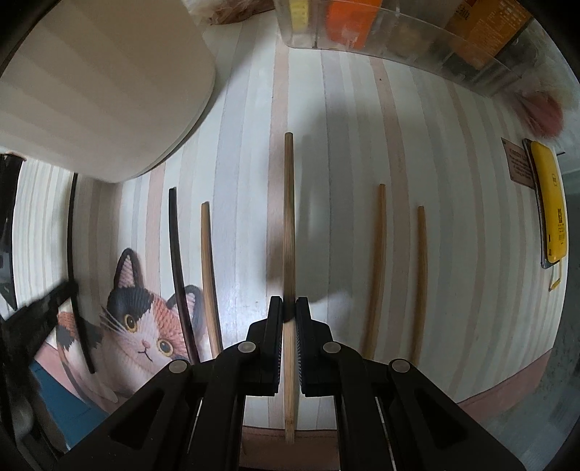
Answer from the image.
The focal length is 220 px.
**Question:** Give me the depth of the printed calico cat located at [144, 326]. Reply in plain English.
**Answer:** The distance between the lens and the printed calico cat located at [144, 326] is 142 millimeters.

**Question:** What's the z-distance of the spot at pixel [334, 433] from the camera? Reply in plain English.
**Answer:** The spot at pixel [334, 433] has a depth from the camera of 136 millimeters.

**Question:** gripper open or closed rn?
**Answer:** closed, on a thin stick

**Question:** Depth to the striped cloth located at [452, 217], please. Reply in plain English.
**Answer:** The camera depth at the striped cloth located at [452, 217] is 130 millimeters.

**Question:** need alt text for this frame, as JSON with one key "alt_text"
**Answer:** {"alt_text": "Wrist camera view of black gripper fingers over a striped surface with several thin sticks and a printed cat"}

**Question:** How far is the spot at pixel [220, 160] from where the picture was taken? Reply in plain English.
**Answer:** Along the camera's viewing axis, the spot at pixel [220, 160] is 137 millimeters out.

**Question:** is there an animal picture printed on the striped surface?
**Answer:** Yes, a cat is printed on it.

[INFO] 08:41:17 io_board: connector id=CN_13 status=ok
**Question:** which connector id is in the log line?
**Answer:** CN_13

